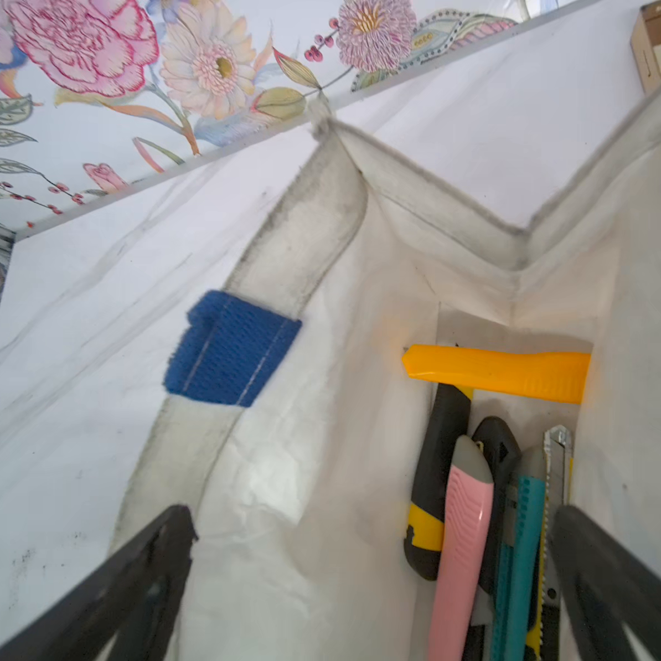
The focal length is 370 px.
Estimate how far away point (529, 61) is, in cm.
37.1
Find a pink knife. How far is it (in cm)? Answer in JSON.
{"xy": [468, 496], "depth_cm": 25.3}
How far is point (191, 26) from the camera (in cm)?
39.5
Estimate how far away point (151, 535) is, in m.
0.081
